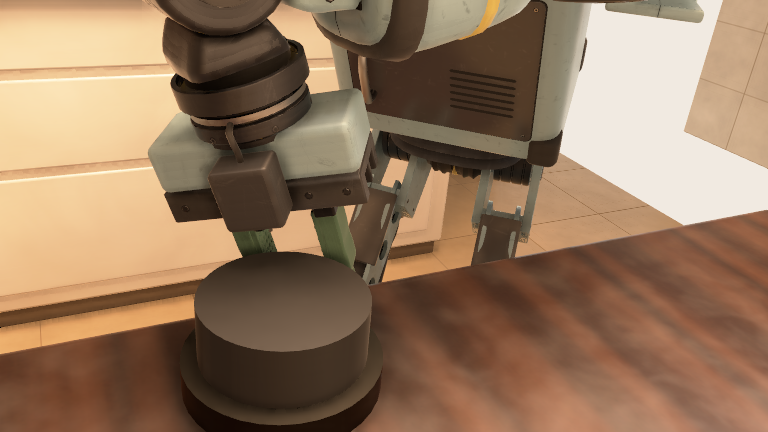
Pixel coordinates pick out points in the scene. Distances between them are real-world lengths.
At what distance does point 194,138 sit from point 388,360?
0.169 metres

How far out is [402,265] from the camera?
87.47 inches

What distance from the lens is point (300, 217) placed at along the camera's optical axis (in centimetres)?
200.1

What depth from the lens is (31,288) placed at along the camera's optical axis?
1746 millimetres

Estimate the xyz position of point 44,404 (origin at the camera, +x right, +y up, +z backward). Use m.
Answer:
(-0.174, -0.097, -0.349)

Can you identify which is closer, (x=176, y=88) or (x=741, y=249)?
(x=176, y=88)

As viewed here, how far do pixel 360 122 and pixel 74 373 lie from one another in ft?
0.680

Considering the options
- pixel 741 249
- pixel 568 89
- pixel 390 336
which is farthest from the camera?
pixel 568 89

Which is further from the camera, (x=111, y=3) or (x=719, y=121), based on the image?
(x=719, y=121)

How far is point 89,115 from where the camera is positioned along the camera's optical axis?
1.617 meters

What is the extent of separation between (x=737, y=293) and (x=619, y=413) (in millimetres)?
190

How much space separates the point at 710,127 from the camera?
3578 mm

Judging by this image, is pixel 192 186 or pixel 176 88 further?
pixel 192 186

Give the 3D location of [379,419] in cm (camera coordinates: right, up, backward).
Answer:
(-0.2, -10.8, -35.9)

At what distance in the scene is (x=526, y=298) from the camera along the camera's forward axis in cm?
47.5

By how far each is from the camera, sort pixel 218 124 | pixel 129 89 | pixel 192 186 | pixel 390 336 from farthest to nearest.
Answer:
pixel 129 89
pixel 390 336
pixel 192 186
pixel 218 124

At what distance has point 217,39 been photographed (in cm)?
30.5

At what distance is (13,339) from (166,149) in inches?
65.15

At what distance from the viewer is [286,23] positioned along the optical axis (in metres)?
1.723

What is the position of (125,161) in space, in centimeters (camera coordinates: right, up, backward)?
(-65.0, 13.7, -170.9)

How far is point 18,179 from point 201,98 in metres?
1.515

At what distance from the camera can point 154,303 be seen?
1.925m

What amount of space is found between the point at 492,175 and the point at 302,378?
87.8cm
